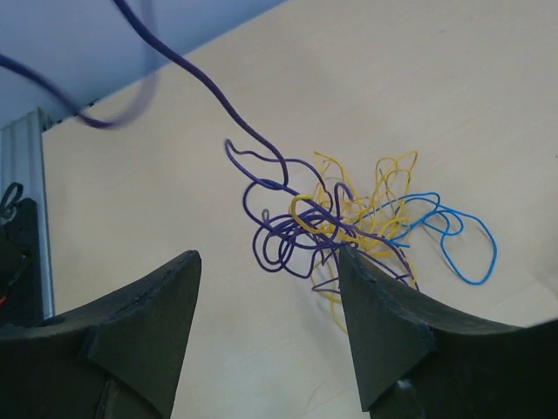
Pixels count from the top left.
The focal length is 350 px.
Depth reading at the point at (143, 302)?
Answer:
8.9 cm, roughly.
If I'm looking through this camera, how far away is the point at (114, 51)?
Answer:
I'd say 53.4 cm.
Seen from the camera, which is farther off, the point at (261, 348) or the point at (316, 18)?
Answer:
It's the point at (316, 18).
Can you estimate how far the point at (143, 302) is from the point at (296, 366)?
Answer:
Approximately 21.9 cm.
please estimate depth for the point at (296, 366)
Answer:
Estimated at 27.8 cm.
